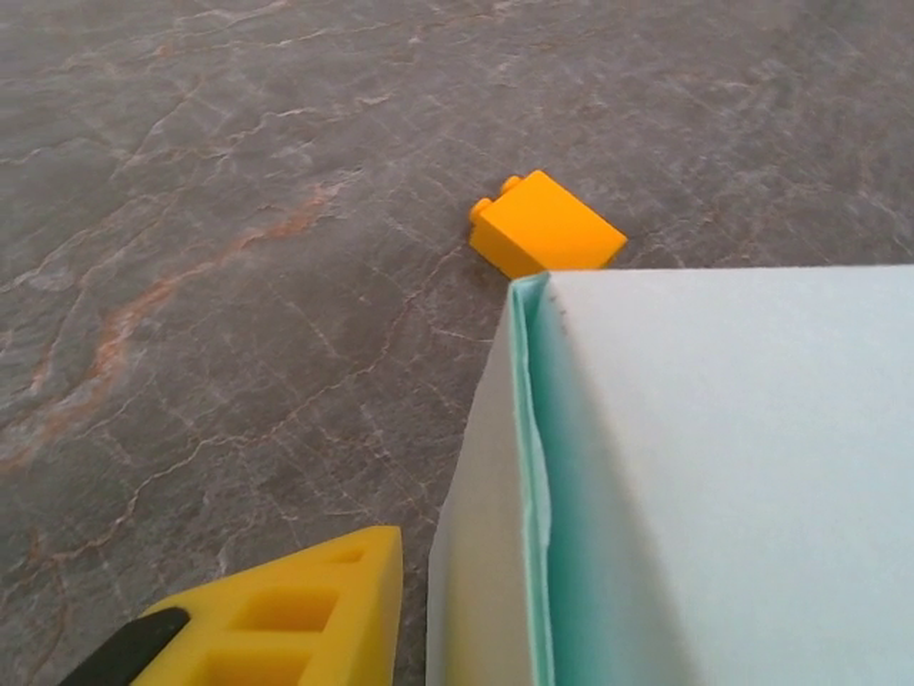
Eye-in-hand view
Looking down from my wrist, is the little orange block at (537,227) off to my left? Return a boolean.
false
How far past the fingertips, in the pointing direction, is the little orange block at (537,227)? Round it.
around 0.10 m
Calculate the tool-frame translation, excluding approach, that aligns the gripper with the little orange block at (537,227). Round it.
0.02 m right; 0.03 m up
